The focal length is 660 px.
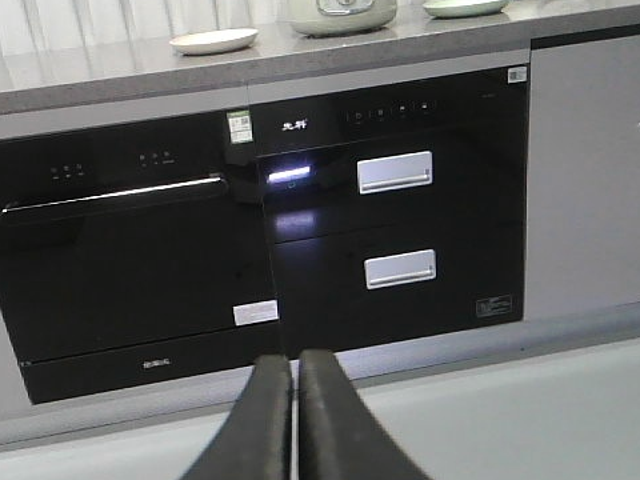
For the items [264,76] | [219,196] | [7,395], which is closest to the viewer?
[264,76]

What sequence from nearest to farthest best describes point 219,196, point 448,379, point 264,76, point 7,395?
point 264,76 < point 219,196 < point 7,395 < point 448,379

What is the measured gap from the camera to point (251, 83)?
1.305 meters

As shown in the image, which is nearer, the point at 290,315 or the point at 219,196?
the point at 219,196

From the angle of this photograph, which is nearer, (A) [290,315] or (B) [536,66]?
(B) [536,66]

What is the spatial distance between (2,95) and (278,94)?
51.8cm

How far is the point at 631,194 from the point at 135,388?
1217 millimetres

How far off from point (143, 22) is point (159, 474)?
3.856ft

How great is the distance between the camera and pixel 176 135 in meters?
1.322

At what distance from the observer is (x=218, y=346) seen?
1.535 m

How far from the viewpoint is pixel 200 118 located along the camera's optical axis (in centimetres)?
131.7

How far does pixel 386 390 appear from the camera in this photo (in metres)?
1.614

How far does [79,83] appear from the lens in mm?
1244

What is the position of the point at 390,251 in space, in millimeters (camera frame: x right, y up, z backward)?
(157, -26, -1514)

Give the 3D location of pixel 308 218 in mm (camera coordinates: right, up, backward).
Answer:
(-24, 47, -1444)

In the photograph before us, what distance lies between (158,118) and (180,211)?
0.655 ft

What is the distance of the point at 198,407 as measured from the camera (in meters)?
1.604

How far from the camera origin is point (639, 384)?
1.552 meters

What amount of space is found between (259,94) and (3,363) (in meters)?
0.811

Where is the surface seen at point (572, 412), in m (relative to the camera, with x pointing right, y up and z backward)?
(0.545, -0.374, -1.486)

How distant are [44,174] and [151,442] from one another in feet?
2.128

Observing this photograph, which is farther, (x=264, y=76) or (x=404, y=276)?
(x=404, y=276)

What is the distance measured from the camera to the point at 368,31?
1442 mm
